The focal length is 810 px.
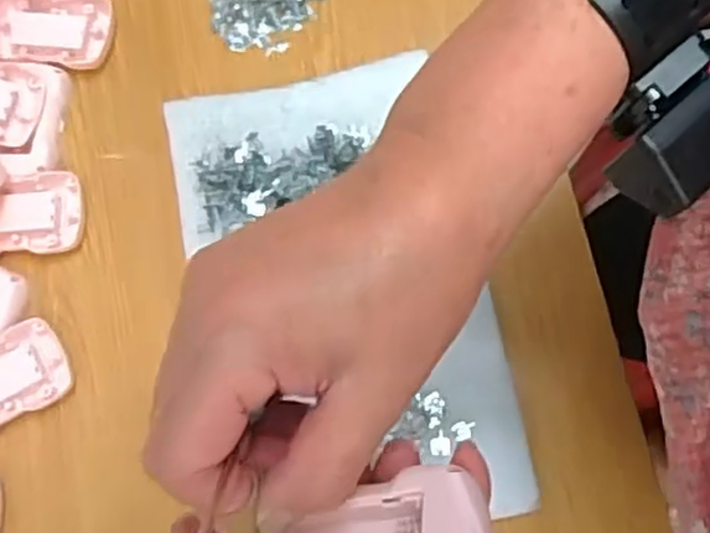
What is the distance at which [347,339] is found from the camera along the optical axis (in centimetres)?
22.9

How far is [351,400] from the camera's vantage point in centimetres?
23.5

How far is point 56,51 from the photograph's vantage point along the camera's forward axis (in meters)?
0.59

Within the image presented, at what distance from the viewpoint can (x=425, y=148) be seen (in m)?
0.24

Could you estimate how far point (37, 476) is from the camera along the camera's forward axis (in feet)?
1.73

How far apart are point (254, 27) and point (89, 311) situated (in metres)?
0.23

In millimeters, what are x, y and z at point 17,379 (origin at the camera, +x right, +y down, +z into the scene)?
(-211, 70, 527)

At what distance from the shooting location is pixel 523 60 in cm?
23.5

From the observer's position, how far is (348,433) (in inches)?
9.28

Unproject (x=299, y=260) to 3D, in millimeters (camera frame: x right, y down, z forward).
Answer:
(-15, -2, 227)

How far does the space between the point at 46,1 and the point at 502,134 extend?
472mm

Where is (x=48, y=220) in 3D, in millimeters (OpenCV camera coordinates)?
(-204, -32, 553)

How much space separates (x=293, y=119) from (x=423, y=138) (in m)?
0.32

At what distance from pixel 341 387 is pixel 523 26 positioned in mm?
121

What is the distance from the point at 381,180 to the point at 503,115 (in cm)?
4.2

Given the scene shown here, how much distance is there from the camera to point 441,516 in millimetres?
244

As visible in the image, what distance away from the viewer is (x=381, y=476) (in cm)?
26.9
